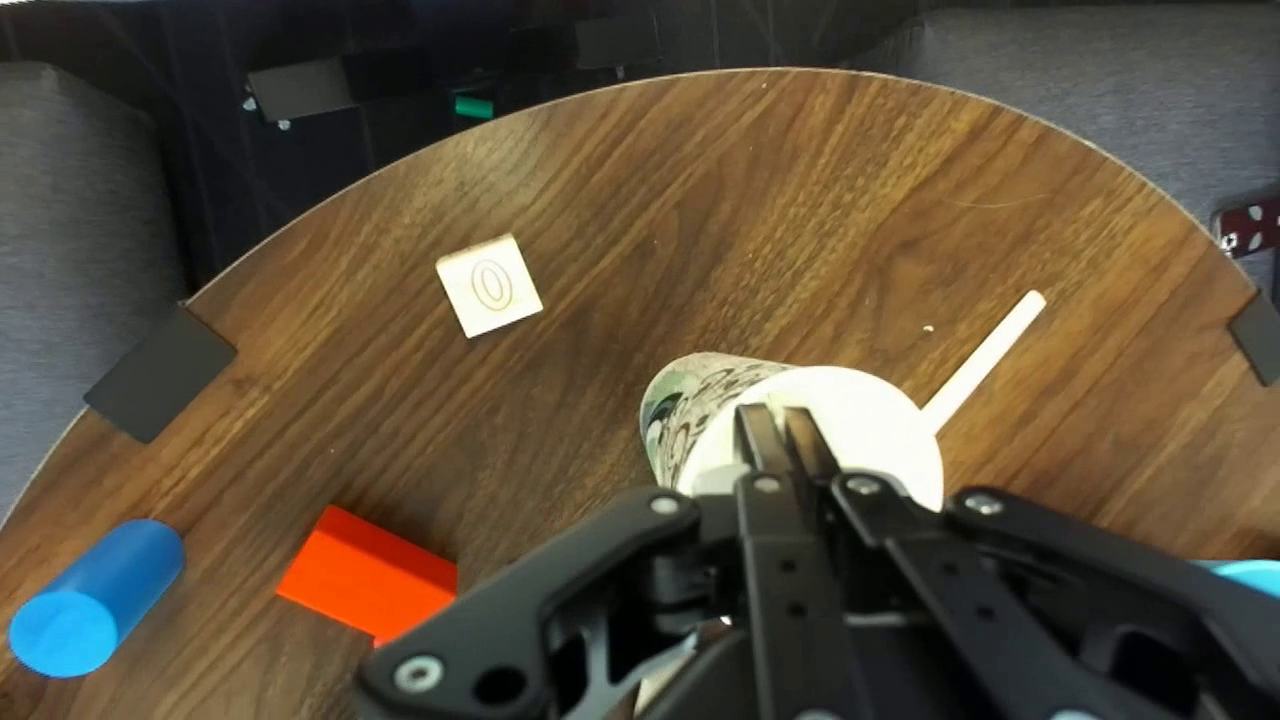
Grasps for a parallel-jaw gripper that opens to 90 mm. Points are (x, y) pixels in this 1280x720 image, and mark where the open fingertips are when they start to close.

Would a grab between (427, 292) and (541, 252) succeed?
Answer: Yes

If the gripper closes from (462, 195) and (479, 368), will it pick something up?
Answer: Yes

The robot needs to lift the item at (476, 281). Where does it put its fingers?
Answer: [[426, 305], [550, 258]]

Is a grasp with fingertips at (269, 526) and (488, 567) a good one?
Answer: Yes

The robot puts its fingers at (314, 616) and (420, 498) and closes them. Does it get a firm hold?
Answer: Yes

